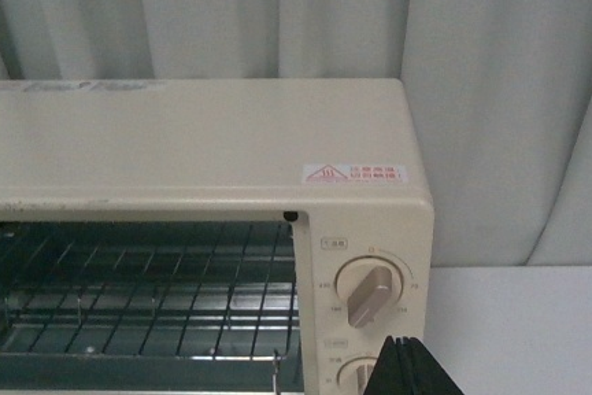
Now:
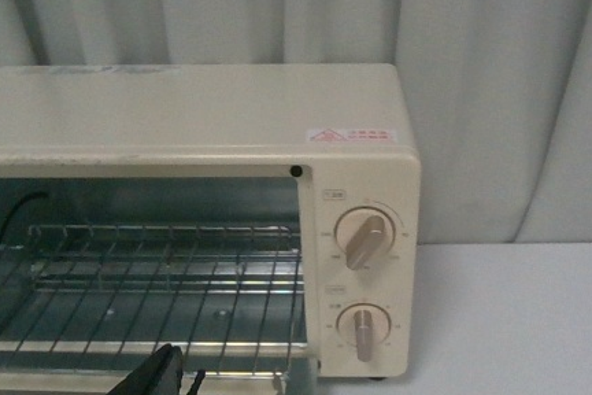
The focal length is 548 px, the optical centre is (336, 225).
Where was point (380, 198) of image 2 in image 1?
[386, 246]
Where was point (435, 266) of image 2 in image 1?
[442, 293]
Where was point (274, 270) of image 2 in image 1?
[265, 304]
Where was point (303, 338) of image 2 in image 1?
[299, 387]
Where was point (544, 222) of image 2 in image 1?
[560, 245]
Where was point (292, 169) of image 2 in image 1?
[286, 214]
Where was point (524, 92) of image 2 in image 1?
[542, 108]
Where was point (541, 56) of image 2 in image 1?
[562, 70]
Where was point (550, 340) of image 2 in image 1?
[569, 380]
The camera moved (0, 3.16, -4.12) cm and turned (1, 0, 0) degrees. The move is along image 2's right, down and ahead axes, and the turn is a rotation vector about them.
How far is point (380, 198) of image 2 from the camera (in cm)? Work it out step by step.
Same point in image 1: (386, 246)
Lens distortion: small
Corrected for the turn = (386, 246) rotated by (-1, 0, 0) degrees = (386, 256)
Shift in y = 256 − 198 = 58 px
Pixels from centre = 256 − 225 = 31 px
Depth = (focal length × move down − pixels from centre × move ahead) ÷ shift = (548 × 3.16 − 31 × (-4.12)) ÷ 58 = (1731.68 − (-127.72)) ÷ 58 = 1859.4 ÷ 58 = 32.1 cm
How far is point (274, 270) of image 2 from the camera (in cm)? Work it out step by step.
Same point in image 1: (265, 304)
Lens distortion: small
Corrected for the turn = (265, 304) rotated by (-1, 0, 0) degrees = (265, 314)
Shift in y = 314 − 270 = 44 px
Pixels from centre = 314 − 225 = 89 px
Depth = (focal length × move down − pixels from centre × move ahead) ÷ shift = (548 × 3.16 − 89 × (-4.12)) ÷ 44 = (1731.68 − (-366.68)) ÷ 44 = 2098.36 ÷ 44 = 47.7 cm
